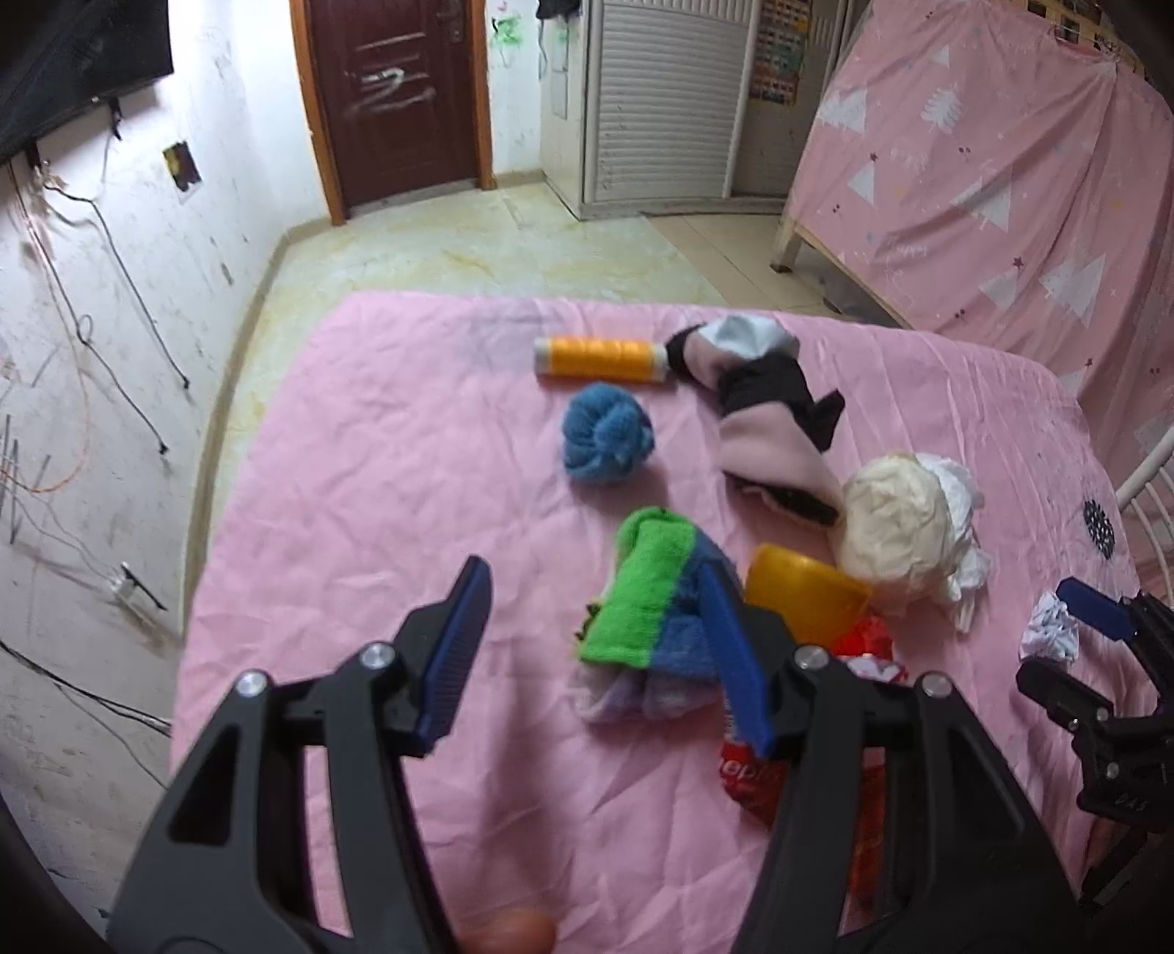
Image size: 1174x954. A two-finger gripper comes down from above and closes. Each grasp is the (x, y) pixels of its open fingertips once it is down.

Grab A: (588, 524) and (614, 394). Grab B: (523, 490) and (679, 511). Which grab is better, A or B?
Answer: A

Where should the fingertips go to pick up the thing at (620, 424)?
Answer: [[533, 444], [679, 460]]

